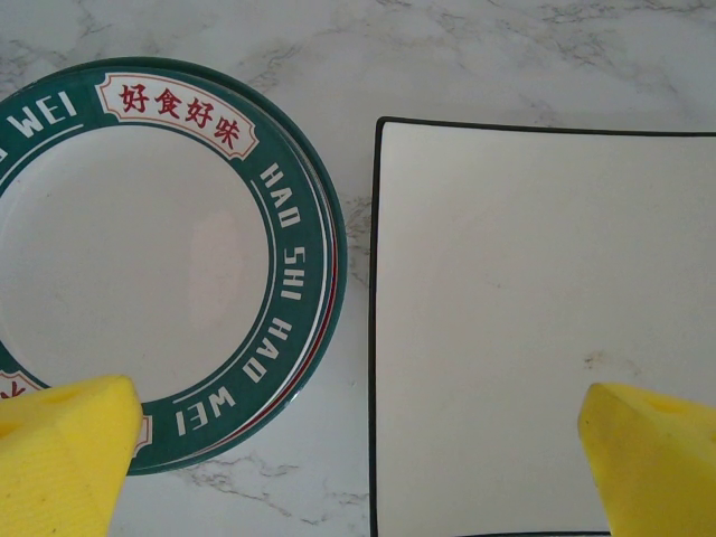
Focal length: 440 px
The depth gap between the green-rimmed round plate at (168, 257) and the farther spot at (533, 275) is 35 mm.
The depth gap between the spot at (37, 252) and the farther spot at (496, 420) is 33 mm.
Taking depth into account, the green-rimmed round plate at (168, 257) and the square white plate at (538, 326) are 198 mm apart.
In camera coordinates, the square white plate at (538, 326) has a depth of 243 mm.
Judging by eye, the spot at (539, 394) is 240 mm from the camera.
